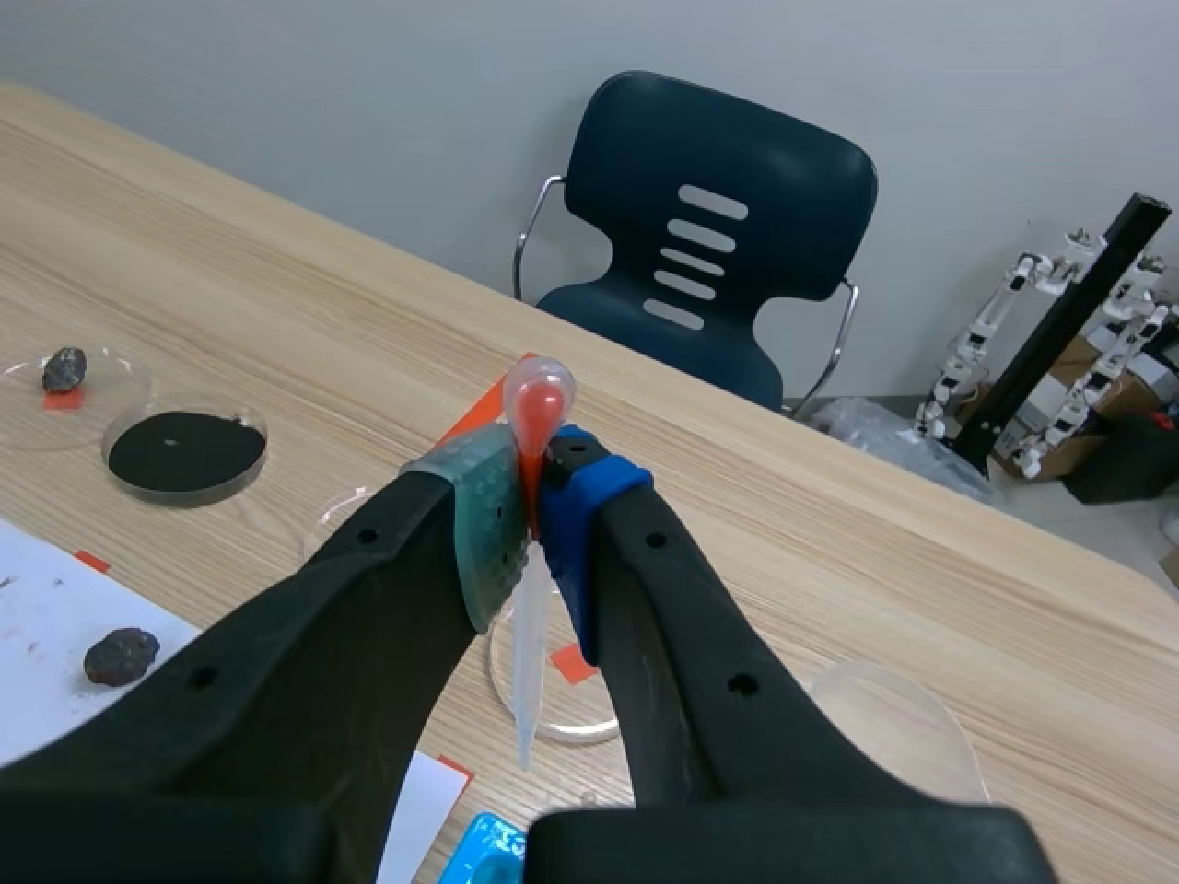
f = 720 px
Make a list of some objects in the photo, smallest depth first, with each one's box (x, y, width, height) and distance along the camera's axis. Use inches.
blue plastic object: [540, 424, 114, 241]; 4.2 in
dark gray rock: [83, 628, 77, 59]; 12.6 in
white paper sheet: [0, 519, 466, 365]; 13.6 in
clear petri dish: [488, 584, 131, 160]; 14.7 in
clear petri dish: [809, 661, 180, 142]; 16.2 in
petri dish with black powder: [101, 400, 168, 106]; 16.8 in
clear petri dish: [298, 486, 81, 79]; 17.0 in
dark gray rock: [42, 346, 45, 46]; 17.2 in
clear petri dish: [0, 339, 151, 112]; 18.1 in
dark blue chair: [512, 72, 365, 344]; 43.7 in
clear plastic bag: [809, 398, 189, 108]; 68.0 in
cardboard box: [1094, 372, 70, 46]; 71.4 in
cardboard box: [949, 381, 42, 44]; 72.4 in
cardboard box: [993, 422, 114, 61]; 73.4 in
cardboard box: [1048, 335, 52, 52]; 73.6 in

